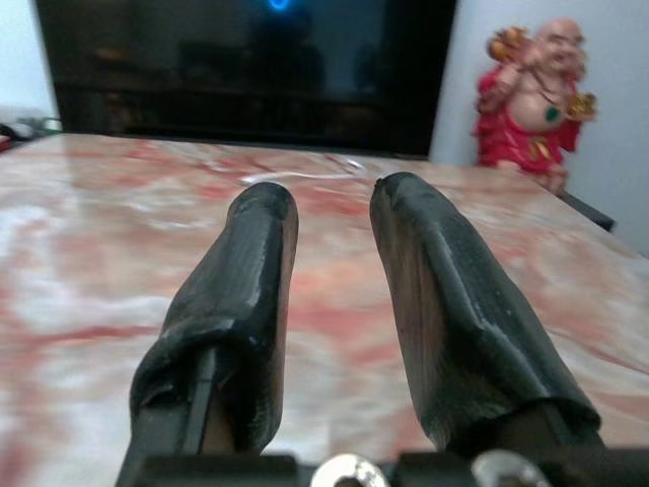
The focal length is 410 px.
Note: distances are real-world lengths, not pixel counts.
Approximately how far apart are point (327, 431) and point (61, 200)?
0.463 meters

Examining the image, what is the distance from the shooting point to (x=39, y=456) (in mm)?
196

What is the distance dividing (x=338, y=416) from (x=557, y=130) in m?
1.203

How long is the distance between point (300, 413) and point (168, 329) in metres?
0.184

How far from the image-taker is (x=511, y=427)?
6.9cm

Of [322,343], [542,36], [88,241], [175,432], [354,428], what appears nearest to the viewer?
[175,432]

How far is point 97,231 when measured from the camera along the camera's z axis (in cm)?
43.3

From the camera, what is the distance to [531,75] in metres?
1.111

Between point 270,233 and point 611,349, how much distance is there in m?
0.355

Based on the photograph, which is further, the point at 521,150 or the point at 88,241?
the point at 521,150

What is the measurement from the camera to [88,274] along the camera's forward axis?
1.150ft

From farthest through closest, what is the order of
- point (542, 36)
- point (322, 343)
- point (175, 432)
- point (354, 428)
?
point (542, 36) → point (322, 343) → point (354, 428) → point (175, 432)

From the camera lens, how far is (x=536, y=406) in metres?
0.066

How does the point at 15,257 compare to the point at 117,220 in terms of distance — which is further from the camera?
the point at 117,220

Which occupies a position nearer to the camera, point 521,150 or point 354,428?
point 354,428

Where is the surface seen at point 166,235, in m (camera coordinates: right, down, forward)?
(-0.170, -0.005, 0.438)

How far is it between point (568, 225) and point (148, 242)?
56.4cm

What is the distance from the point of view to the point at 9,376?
0.780ft

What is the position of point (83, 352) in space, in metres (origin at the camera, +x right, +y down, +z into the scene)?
(-0.156, 0.073, 0.262)

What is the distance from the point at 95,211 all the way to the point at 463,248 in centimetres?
51.5

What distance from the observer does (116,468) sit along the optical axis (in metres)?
0.194

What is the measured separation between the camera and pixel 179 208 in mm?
518

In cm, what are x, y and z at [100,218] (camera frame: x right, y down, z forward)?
(-25.7, -2.5, 46.5)
